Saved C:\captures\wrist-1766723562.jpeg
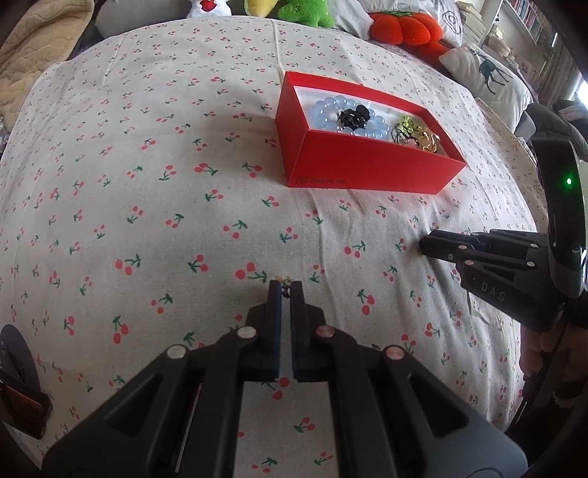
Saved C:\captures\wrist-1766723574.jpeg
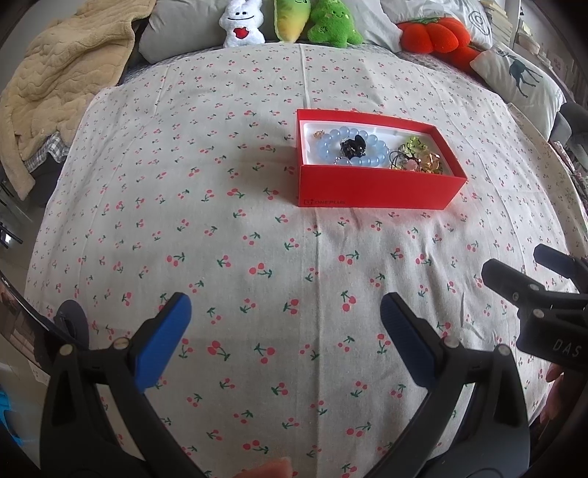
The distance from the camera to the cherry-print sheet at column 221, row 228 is 20 centimetres.
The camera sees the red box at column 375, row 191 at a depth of 20 centimetres.
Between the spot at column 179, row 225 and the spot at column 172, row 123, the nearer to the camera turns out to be the spot at column 179, row 225.
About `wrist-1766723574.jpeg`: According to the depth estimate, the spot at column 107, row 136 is 34 centimetres from the camera.
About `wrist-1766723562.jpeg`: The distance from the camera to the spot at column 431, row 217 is 19 centimetres.
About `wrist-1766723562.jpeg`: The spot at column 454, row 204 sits 20 centimetres from the camera.
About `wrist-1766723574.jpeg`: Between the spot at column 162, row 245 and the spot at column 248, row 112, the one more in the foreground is the spot at column 162, row 245.
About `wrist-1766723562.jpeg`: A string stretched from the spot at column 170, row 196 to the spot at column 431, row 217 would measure 23 centimetres.
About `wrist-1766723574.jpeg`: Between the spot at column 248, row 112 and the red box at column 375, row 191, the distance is 21 centimetres.
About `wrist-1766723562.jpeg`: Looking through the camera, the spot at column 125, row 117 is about 17 centimetres away.
